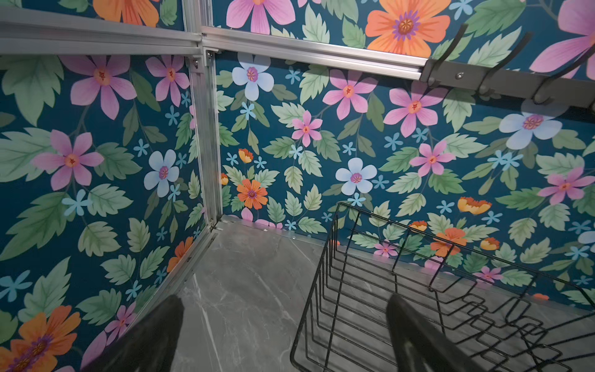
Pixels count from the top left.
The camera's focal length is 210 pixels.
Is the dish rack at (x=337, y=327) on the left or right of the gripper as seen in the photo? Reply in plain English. In this image, the dish rack at (x=337, y=327) sits on the gripper's right.
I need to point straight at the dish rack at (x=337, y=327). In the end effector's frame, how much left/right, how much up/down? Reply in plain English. The in-plane displacement from the gripper axis to the dish rack at (x=337, y=327) amounts to 9.2 centimetres right and 29.8 centimetres down.
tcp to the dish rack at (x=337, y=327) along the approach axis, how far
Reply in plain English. In the pointing direction, the distance still to close between the jaws and the dish rack at (x=337, y=327) is 16.9 centimetres.
